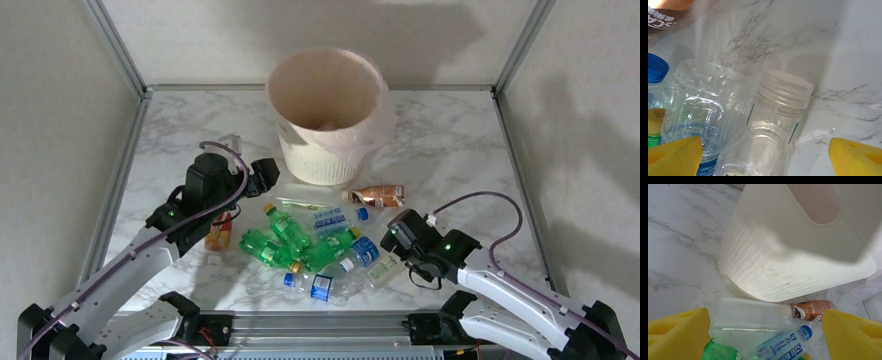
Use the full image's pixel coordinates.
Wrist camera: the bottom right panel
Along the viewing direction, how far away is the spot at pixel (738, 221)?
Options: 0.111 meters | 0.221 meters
0.221 meters

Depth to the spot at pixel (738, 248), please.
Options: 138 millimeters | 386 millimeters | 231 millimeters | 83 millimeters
231 millimeters

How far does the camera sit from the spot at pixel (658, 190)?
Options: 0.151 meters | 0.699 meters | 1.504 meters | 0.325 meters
0.325 meters

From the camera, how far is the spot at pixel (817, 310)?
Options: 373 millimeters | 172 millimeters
373 millimeters

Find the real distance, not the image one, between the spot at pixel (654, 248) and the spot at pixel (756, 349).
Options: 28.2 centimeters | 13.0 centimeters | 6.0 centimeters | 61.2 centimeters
28.2 centimeters

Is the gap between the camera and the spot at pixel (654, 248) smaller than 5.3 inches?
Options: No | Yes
No

